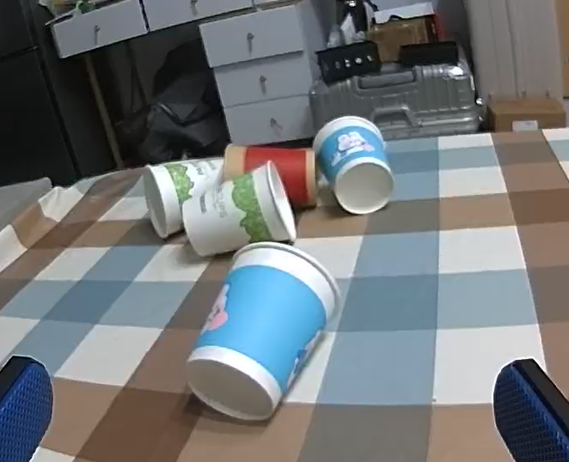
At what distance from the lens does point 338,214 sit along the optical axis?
19.03 inches

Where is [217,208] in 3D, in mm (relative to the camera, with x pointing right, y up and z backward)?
(-54, 18, -425)

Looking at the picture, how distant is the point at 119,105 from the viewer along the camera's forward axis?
2.18 metres

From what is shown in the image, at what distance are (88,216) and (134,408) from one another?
1.180 feet

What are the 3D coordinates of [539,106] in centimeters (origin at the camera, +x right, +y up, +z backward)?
(76.0, 36.5, -142.0)

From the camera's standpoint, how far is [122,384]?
1.063 ft

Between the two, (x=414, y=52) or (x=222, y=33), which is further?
(x=222, y=33)

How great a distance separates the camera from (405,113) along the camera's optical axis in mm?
1400

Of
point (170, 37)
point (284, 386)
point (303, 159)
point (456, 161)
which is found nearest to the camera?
point (284, 386)

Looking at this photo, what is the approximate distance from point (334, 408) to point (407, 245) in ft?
0.57

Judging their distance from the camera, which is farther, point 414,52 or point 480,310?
point 414,52

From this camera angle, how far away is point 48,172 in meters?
2.06

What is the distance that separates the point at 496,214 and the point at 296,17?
136.5cm

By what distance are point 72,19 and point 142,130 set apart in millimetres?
513

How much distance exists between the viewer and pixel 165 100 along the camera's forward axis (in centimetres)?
196.1

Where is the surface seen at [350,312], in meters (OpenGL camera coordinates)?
(0.044, -0.054, -0.350)

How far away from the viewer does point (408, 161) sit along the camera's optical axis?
1.825ft

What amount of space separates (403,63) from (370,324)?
4.055ft

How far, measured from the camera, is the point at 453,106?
1364mm

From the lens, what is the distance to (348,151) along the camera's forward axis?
1.524ft

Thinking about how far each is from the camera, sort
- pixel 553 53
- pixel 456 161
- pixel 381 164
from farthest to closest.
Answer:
pixel 553 53, pixel 456 161, pixel 381 164

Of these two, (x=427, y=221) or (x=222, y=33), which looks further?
(x=222, y=33)

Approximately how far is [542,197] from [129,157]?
190.2 centimetres
